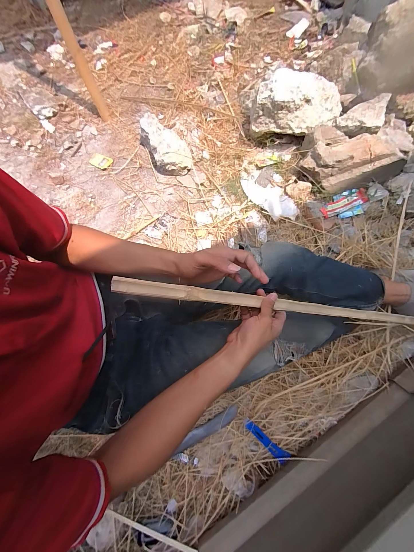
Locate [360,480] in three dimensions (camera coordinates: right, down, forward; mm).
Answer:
(326, 435, 480)

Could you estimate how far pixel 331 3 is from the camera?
126.9 centimetres

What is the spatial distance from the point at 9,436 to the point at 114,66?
1.591m

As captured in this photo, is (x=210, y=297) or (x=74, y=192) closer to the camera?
(x=210, y=297)

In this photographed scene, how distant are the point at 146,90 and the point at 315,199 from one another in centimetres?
102.1

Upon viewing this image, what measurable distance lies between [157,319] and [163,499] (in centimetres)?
52.8

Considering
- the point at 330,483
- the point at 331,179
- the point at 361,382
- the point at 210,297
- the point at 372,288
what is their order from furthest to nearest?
the point at 331,179 > the point at 361,382 > the point at 372,288 > the point at 330,483 > the point at 210,297

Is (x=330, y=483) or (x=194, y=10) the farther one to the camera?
(x=194, y=10)

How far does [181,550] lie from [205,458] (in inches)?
7.07

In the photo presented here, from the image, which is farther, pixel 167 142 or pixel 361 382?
pixel 167 142

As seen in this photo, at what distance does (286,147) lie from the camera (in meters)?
1.019

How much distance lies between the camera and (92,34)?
1.235 meters

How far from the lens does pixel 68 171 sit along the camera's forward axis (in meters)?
1.039

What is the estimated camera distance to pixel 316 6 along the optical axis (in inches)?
49.87

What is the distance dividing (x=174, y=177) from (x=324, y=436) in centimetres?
109.1

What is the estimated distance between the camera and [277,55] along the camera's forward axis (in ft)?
3.937

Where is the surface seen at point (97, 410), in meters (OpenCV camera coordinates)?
(-0.207, 0.255, 0.426)

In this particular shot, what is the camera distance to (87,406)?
42.8 centimetres

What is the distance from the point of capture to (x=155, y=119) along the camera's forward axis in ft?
3.289

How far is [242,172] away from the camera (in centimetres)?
100.9

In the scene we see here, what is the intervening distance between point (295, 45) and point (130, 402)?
181.2 centimetres

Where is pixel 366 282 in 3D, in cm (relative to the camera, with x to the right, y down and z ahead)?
(43.9, 1.8, 61.9)

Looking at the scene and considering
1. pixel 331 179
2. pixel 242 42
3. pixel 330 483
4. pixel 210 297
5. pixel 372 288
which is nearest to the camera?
pixel 210 297
